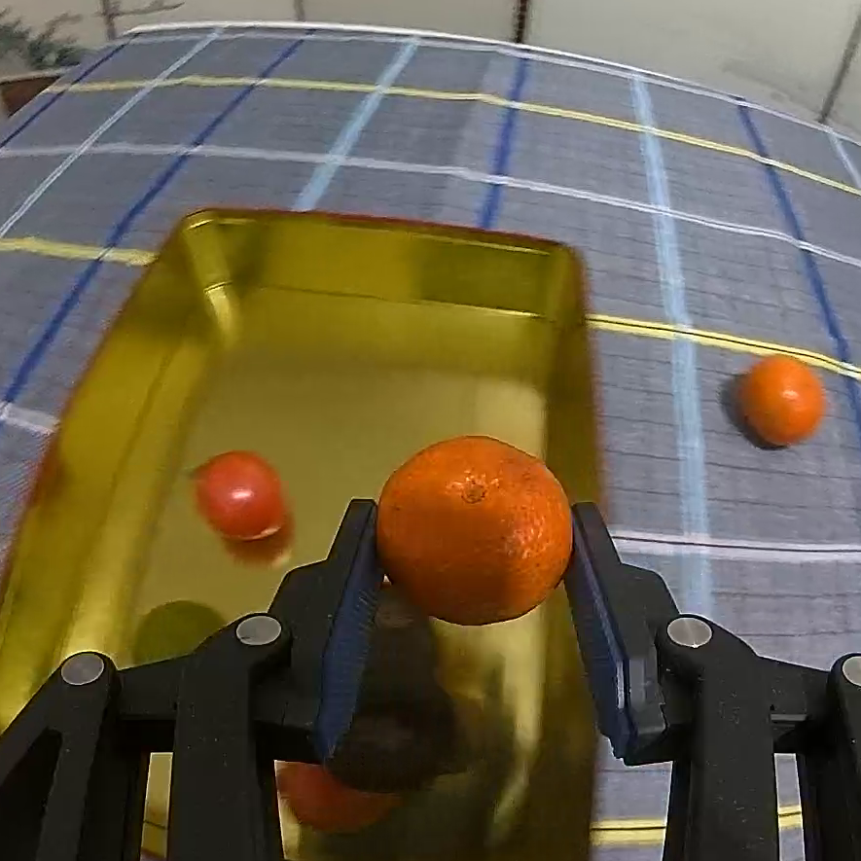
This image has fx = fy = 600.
- proximity winner the orange fruit at <328, 797> vs the green fruit at <172, 630>: the orange fruit
- depth at the worktop: 39.0 cm
- the mandarin width (real): 3.6 cm
- the gold tin camera depth: 26.5 cm
- distance from camera to the mandarin: 10.2 cm
- est. distance the green fruit at <172, 630> to the orange fruit at <328, 797>: 8.3 cm
